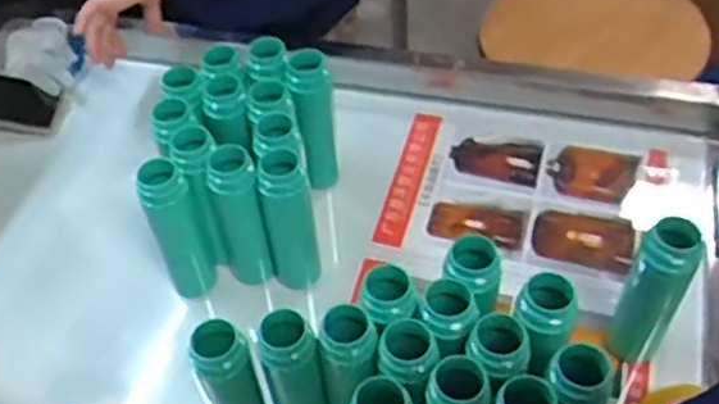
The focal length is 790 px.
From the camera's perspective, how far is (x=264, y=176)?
71.1 cm

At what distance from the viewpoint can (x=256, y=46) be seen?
82.5 centimetres

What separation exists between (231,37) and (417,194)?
366mm

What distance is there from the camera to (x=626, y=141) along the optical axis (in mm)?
1010

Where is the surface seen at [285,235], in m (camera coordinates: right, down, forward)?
(-0.073, 0.033, 0.775)

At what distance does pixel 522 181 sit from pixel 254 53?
0.341 metres

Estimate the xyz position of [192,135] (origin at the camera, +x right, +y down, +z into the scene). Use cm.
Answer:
(-15.9, -6.4, 75.4)

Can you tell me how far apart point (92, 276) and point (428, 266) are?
0.572 metres

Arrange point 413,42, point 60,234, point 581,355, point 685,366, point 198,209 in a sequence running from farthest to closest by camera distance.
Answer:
point 413,42
point 60,234
point 685,366
point 198,209
point 581,355

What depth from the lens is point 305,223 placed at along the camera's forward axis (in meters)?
0.760

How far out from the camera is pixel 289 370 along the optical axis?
59.7 centimetres

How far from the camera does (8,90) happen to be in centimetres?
104.5

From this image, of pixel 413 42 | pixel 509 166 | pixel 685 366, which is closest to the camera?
pixel 685 366

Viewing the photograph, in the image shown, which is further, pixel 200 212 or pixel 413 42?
pixel 413 42

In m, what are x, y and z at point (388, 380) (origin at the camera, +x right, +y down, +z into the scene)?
(0.021, 0.128, 0.568)

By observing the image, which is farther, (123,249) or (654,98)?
(123,249)

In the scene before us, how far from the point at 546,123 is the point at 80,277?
70.4cm

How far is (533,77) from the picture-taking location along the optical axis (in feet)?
3.266

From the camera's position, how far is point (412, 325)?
592 millimetres

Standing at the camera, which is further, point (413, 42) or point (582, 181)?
point (413, 42)

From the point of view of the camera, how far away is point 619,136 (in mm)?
1009

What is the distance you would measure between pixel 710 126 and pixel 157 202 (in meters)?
0.649

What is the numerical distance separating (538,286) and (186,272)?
0.368 meters
